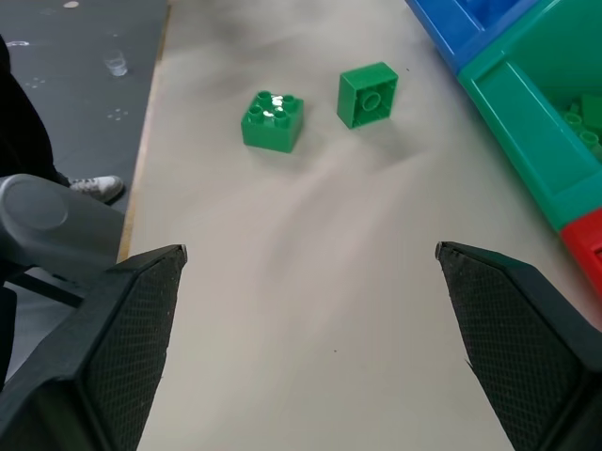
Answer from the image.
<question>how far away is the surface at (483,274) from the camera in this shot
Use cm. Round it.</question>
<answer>Around 8 centimetres.</answer>
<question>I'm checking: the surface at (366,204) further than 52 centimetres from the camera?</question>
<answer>no</answer>
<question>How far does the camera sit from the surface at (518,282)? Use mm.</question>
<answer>The depth is 73 millimetres.</answer>
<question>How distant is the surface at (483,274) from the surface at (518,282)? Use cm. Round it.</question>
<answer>1 centimetre or so.</answer>
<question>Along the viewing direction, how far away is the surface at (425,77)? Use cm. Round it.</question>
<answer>Maybe 29 centimetres.</answer>
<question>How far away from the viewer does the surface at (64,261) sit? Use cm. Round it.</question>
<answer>Estimated at 38 centimetres.</answer>
